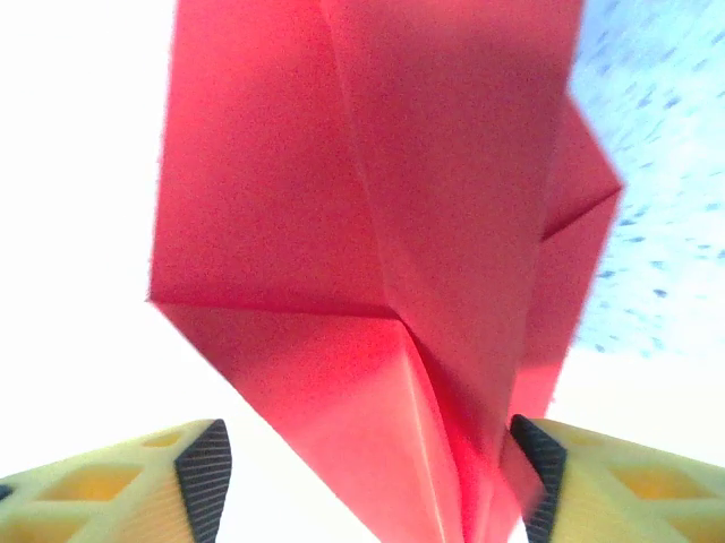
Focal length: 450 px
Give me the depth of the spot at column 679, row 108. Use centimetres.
9.9

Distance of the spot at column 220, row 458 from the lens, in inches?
3.4

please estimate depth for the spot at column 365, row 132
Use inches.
3.8

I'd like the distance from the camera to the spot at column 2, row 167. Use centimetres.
11.9

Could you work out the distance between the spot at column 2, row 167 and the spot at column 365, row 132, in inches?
4.0

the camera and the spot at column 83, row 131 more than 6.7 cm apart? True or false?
True.

